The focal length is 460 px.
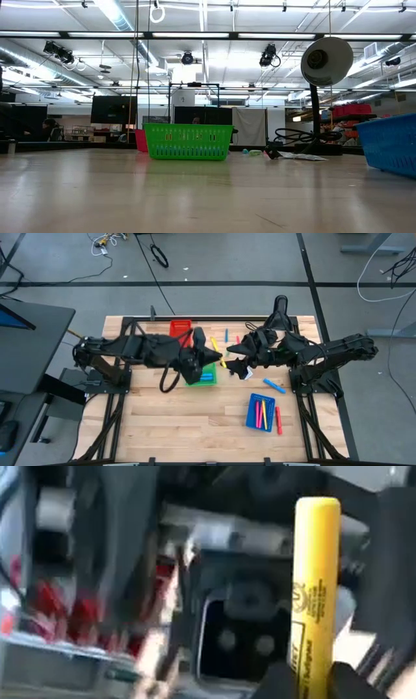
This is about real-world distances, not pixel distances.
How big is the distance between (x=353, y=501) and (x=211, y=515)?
0.06 meters

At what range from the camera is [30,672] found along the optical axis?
516.4 centimetres

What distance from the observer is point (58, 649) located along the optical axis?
208.77 inches

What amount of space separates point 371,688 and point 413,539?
107 millimetres

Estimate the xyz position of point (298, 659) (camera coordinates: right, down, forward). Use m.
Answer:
(0.020, 0.017, 0.097)

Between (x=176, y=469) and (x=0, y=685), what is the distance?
5.45m

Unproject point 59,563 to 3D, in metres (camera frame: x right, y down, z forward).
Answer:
(-0.060, -0.007, 0.197)

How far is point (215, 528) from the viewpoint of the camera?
188mm

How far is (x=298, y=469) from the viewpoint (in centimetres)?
18.5

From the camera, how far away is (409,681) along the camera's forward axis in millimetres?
661

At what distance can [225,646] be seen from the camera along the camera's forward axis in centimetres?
21.4

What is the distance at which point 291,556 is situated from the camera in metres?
0.19

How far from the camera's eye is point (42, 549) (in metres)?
0.20

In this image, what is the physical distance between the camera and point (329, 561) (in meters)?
0.09

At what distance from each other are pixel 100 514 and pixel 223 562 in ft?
0.18

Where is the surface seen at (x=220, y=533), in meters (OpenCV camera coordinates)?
(0.006, -0.020, 0.189)
